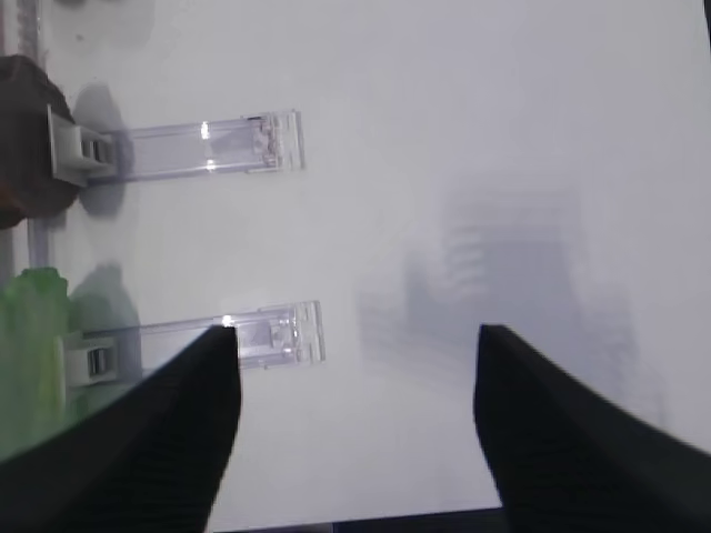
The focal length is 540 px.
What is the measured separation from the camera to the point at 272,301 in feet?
1.129

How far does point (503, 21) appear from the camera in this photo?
353mm

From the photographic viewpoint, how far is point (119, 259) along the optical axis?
0.348 metres

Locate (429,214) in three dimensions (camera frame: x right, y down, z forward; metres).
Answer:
(0.045, -0.022, 0.347)

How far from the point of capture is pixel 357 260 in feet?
1.133

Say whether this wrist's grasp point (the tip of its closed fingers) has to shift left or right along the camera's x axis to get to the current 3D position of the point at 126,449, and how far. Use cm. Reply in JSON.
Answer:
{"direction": "left", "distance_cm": 3.0}

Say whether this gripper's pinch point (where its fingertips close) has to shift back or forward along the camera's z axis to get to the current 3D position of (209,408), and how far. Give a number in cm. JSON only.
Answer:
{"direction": "back", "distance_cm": 2.2}

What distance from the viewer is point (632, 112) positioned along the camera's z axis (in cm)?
34.8

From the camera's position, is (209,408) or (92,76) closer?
(209,408)

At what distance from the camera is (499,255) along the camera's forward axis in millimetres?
344

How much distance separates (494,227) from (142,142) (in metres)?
0.233

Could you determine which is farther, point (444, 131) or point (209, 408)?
point (444, 131)

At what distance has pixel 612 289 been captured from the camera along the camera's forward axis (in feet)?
1.122

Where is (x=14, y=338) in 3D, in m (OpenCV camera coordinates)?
(-0.164, 0.042, 0.261)

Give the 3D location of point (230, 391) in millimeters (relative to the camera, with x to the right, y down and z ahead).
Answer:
(-27, 30, 113)

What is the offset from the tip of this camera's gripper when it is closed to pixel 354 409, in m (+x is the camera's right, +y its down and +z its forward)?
(-0.002, 0.075, 0.216)

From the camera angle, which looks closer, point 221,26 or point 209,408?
point 209,408

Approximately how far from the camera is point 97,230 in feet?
1.147

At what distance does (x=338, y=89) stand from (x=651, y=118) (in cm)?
20.0

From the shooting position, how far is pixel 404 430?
1.108 feet

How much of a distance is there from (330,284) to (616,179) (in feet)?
0.633

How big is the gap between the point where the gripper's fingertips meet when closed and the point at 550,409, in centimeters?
4.9

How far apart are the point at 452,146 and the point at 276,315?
0.157 metres

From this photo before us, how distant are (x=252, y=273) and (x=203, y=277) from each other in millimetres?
31

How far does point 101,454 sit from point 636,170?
354 mm
